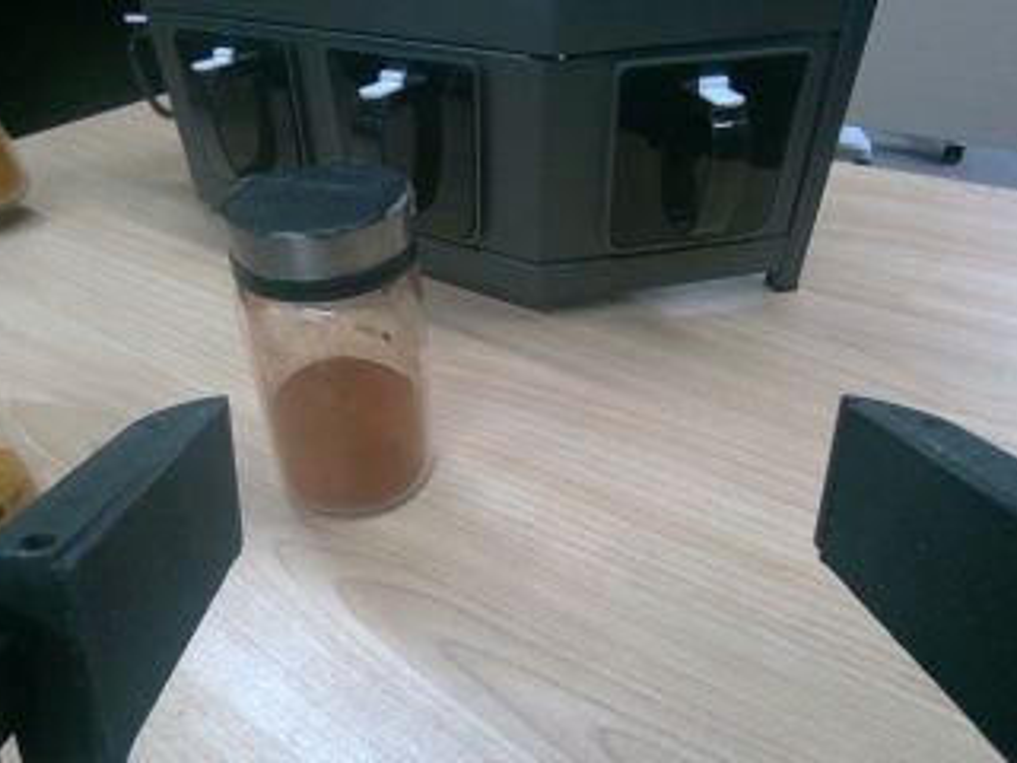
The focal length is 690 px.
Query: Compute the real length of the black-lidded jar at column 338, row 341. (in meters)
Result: 0.133 meters
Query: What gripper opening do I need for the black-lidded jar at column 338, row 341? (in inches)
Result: 2.4 inches
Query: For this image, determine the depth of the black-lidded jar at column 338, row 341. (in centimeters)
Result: 23.5 centimeters
